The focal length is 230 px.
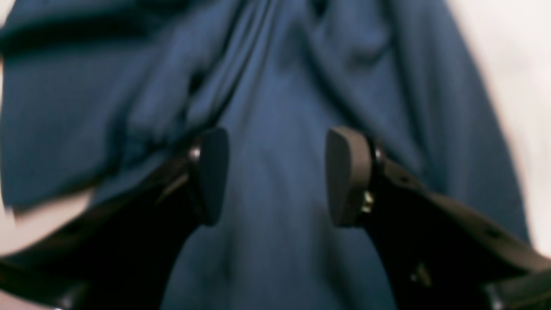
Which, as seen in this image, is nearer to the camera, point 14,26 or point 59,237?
point 59,237

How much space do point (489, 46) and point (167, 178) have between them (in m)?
0.275

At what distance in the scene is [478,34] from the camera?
20.4 cm

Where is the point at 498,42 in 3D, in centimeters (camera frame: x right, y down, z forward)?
(19.3, -10.2, 20.3)

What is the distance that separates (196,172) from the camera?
0.273 feet

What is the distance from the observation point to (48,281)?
42 mm

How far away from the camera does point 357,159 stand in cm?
8.1

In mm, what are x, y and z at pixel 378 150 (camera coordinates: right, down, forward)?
(34, -3, 82)

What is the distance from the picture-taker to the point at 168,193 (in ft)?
0.247

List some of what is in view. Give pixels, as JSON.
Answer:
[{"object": "wrinkled t-shirt", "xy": [275, 86]}]

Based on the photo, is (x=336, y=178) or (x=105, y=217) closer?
(x=105, y=217)

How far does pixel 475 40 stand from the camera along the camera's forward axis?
203 mm

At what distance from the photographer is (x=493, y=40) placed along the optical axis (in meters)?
0.203

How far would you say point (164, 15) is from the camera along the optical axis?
0.189 meters

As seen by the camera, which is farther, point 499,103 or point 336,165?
point 499,103

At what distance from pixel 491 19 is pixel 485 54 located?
0.129 ft

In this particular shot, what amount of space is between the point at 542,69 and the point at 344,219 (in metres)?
0.252

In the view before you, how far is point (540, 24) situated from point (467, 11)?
2.78 inches
